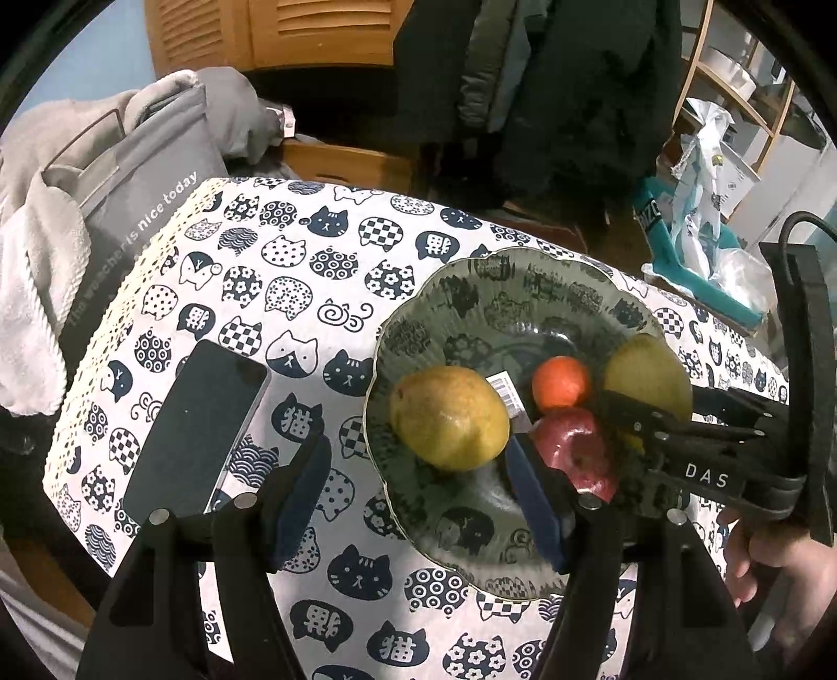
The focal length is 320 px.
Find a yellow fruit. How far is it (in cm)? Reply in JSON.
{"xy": [445, 411], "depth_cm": 15.8}
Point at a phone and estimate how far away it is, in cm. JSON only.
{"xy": [207, 409], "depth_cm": 19.6}
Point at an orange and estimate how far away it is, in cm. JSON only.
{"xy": [562, 381], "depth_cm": 19.8}
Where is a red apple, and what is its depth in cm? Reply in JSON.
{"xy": [568, 440], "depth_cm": 16.2}
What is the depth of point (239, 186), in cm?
28.0
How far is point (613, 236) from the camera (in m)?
0.527
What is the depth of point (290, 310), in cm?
24.8
